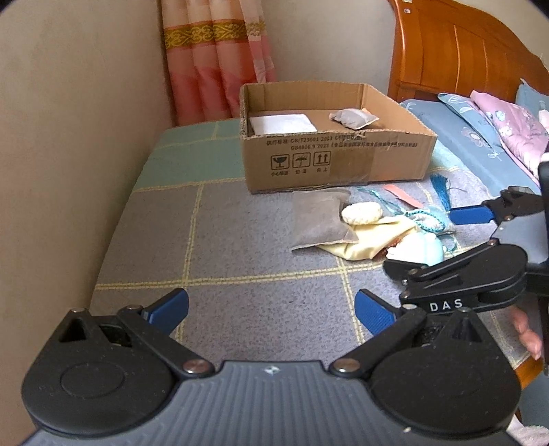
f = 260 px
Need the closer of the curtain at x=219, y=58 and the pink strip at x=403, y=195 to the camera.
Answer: pink strip
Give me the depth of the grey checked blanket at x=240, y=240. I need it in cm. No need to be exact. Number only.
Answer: 26
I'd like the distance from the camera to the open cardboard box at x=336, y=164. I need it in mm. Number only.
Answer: 288
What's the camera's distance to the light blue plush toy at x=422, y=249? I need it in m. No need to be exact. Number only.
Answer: 0.19
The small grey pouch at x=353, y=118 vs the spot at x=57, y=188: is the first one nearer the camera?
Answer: nope
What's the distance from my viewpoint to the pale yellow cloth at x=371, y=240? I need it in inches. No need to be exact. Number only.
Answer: 9
